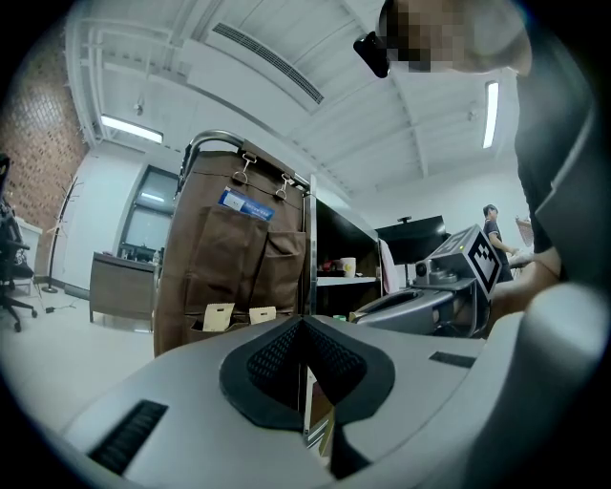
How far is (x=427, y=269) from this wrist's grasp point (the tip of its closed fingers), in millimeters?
161

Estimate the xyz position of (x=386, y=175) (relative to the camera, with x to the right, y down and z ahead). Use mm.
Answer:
(1832, -1549, 2840)

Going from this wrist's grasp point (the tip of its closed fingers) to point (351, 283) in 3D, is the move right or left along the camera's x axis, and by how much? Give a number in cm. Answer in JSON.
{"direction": "right", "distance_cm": 17.1}

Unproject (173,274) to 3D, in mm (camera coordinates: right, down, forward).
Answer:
(-211, 50, 181)

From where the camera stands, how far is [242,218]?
0.747ft

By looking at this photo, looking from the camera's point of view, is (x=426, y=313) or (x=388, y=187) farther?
(x=388, y=187)

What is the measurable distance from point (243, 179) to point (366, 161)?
121.21 inches

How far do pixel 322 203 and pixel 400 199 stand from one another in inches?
136.45

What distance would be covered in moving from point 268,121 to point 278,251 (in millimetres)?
2072

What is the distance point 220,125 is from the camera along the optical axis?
1.616 meters

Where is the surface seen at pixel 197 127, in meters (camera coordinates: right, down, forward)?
(-1.677, -1.803, 1.551)

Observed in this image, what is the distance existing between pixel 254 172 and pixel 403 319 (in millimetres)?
362

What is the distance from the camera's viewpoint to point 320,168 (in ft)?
9.258

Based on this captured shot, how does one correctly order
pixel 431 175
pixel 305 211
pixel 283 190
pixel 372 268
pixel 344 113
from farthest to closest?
pixel 431 175
pixel 344 113
pixel 372 268
pixel 305 211
pixel 283 190

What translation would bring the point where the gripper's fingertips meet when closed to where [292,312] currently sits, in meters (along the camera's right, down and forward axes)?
(-0.039, 0.114, 0.217)

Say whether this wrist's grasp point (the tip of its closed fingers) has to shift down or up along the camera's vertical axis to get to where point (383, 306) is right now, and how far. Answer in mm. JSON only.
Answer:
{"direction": "down", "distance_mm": 28}

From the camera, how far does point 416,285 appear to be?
0.565 feet

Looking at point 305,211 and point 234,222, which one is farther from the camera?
point 305,211

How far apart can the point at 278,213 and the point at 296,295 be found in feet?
0.663

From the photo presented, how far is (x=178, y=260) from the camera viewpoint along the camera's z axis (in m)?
0.188

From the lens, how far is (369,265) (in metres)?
0.850

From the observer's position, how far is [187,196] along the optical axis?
216 millimetres

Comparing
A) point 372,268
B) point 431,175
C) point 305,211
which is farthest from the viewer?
point 431,175

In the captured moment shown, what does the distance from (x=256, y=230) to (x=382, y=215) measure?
352.9 cm

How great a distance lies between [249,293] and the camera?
9.84 inches

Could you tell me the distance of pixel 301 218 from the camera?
0.395 meters

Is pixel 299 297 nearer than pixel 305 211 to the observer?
Yes
